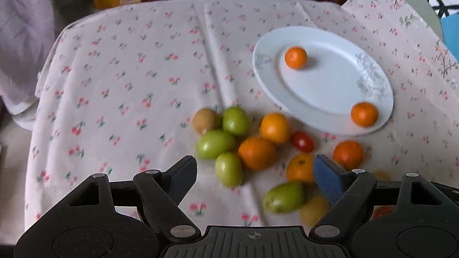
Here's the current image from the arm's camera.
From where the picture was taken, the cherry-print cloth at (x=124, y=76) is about 27.0 centimetres away.
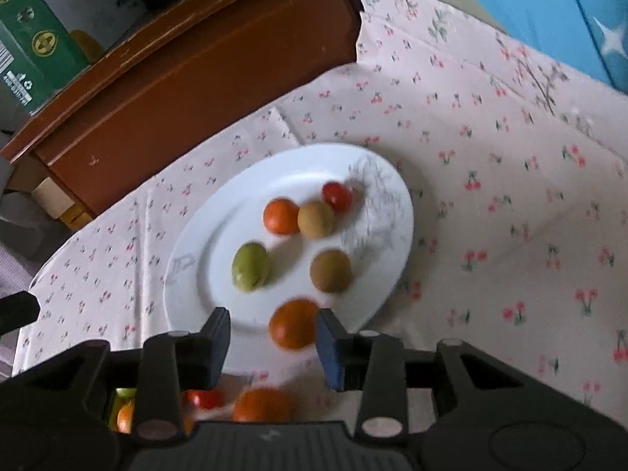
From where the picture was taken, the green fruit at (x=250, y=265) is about 26.0 centimetres away.
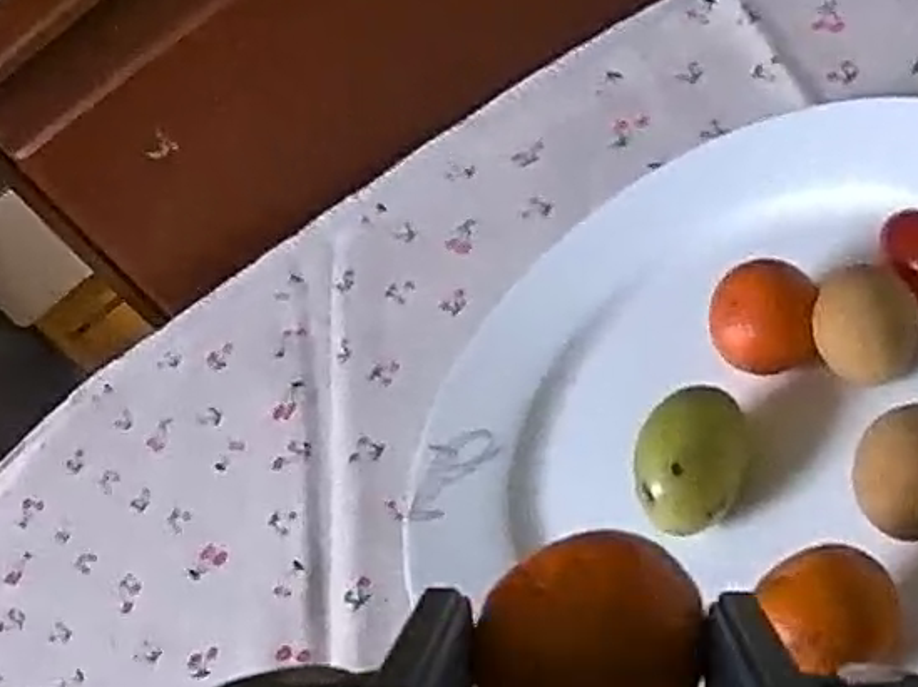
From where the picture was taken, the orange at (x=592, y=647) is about 13.5 centimetres away.
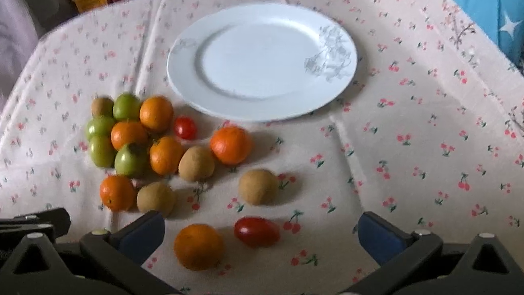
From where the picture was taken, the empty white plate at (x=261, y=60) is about 31.4 centimetres away.
